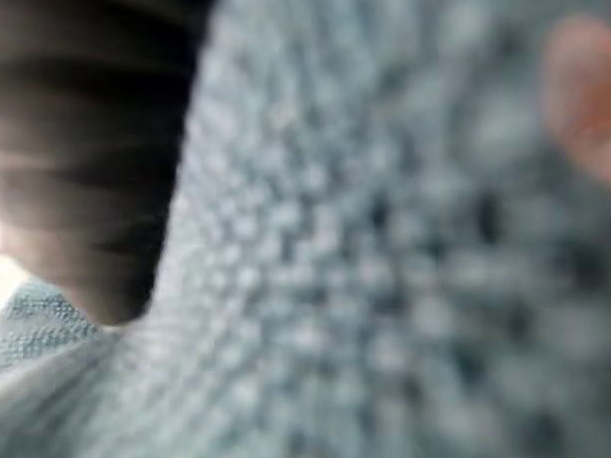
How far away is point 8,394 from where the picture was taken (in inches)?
1.45

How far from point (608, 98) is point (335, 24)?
0.022m

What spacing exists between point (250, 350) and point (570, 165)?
0.031 meters

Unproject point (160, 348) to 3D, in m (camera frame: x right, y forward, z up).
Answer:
(-0.014, 0.029, -0.012)

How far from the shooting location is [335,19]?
25 mm

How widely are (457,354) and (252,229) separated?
2.1 centimetres

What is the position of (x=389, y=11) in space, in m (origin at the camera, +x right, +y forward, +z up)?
(0.007, 0.026, 0.018)

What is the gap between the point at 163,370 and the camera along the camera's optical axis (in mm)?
27

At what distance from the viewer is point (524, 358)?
0.025 m

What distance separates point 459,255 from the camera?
0.089 ft

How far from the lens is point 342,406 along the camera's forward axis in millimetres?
22

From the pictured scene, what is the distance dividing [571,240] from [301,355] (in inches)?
0.99

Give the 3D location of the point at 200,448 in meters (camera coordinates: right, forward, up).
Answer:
(-0.008, 0.021, -0.016)

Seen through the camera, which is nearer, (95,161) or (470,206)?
(470,206)

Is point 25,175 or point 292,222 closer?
point 292,222

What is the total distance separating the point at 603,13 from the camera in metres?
0.020

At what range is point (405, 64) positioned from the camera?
2.7 centimetres

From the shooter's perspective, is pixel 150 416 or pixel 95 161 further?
pixel 95 161

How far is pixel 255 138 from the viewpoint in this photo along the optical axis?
0.98 inches

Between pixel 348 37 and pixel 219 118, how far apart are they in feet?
0.041
